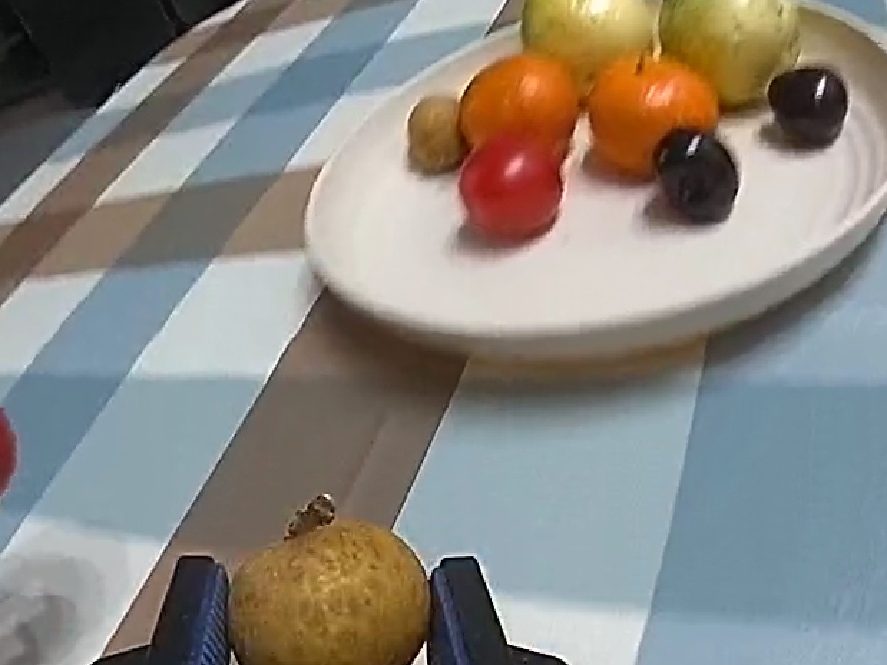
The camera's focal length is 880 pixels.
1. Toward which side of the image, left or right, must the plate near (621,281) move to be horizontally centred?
Left.
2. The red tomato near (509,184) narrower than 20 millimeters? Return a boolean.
False
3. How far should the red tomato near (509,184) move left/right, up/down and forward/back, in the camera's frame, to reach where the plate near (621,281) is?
Right 28 millimeters, then down 30 millimeters, then back 19 millimeters.
